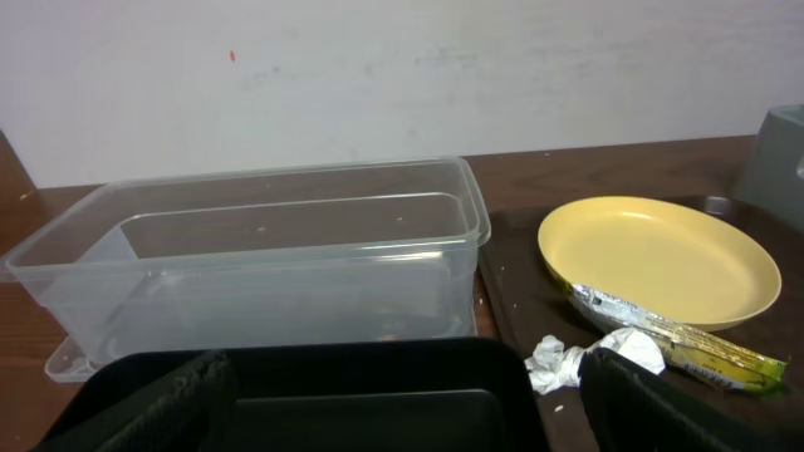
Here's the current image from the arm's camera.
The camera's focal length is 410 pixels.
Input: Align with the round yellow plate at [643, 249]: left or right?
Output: Right
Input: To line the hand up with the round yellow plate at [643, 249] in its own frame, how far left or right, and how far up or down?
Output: Right: 22.4 centimetres, then down: 11.4 centimetres
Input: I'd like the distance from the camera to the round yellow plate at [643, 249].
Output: 38.0 centimetres
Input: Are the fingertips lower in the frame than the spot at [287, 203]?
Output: Yes
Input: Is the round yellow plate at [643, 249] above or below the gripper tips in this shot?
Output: Above
